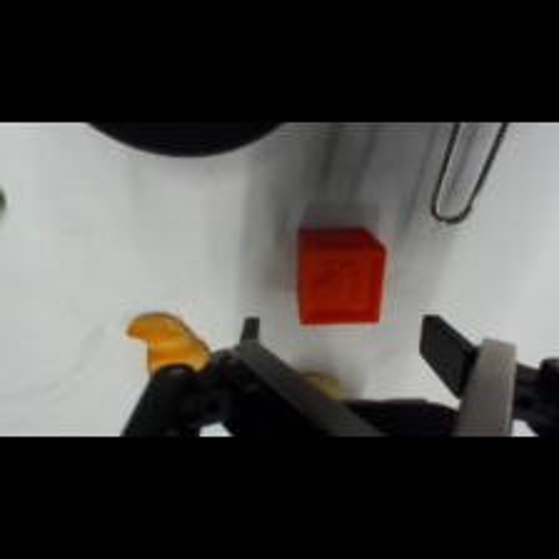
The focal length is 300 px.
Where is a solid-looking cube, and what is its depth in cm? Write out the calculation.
Pixel: (340, 273)
Edges: (300, 277), (383, 277)
Apparent size = 383 - 300 = 83 px
Physical size ≈ 5.4 cm
Depth = focal length · physical size / apparent size = 300 · 5.4 / 83 = 19.5 cm
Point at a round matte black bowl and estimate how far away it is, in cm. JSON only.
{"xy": [163, 138], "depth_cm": 16.8}
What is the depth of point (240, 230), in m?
0.238
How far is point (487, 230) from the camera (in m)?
0.235
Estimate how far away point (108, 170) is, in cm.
22.3
